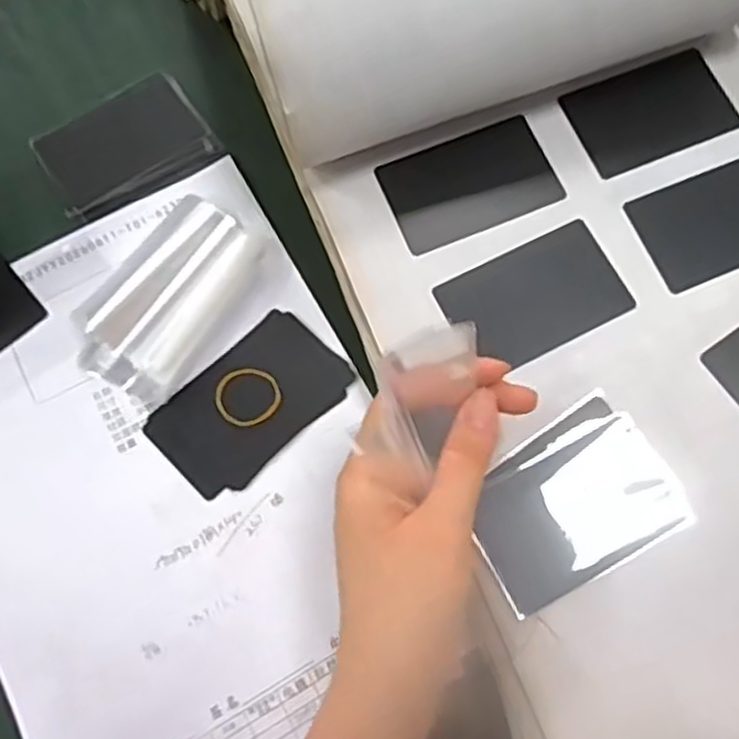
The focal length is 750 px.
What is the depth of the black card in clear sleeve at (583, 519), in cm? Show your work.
Opposite edges: (483, 555), (657, 450)
Physical size ≈ 9.0 cm
Size in the image = √((657 − 483)² + (555 − 450)²) = 203 px
Distance = focal length × physical size ÷ size in the image = 750 × 9.0 ÷ 203 = 33.3 cm
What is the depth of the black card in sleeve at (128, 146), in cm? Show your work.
Opposite edges: (56, 188), (198, 111)
Physical size ≈ 9.4 cm
Size in the image = √((198 − 56)² + (188 − 111)²) = 162 px
Distance = focal length × physical size ÷ size in the image = 750 × 9.4 ÷ 162 = 43.5 cm
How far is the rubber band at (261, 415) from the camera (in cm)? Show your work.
Opposite edges: (214, 398), (283, 397)
Physical size ≈ 3.5 cm
Size in the image = √((283 − 214)² + (398 − 397)²) = 69 px
Distance = focal length × physical size ÷ size in the image = 750 × 3.5 ÷ 69 = 38.0 cm
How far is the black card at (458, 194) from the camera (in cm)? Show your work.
Opposite edges: (393, 213), (544, 154)
Physical size ≈ 8.2 cm
Size in the image = √((544 − 393)² + (213 − 154)²) = 162 px
Distance = focal length × physical size ÷ size in the image = 750 × 8.2 ÷ 162 = 38.0 cm
